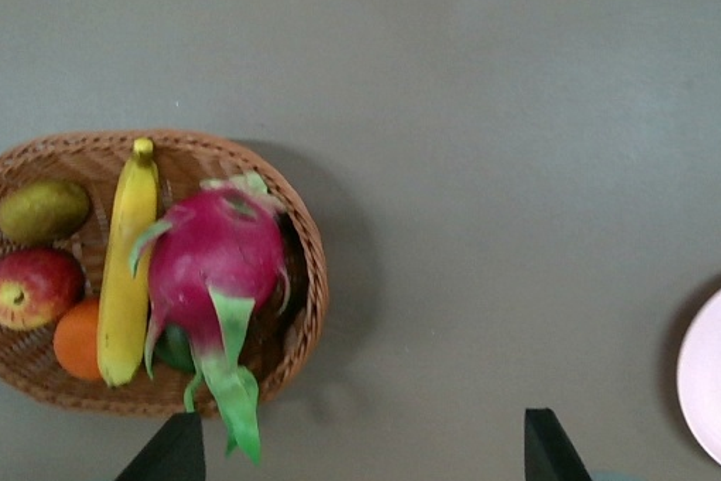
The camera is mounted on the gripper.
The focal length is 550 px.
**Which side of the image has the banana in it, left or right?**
left

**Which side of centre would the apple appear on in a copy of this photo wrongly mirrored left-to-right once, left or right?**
right

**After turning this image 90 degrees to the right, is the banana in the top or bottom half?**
top

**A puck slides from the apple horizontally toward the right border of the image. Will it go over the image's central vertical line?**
yes

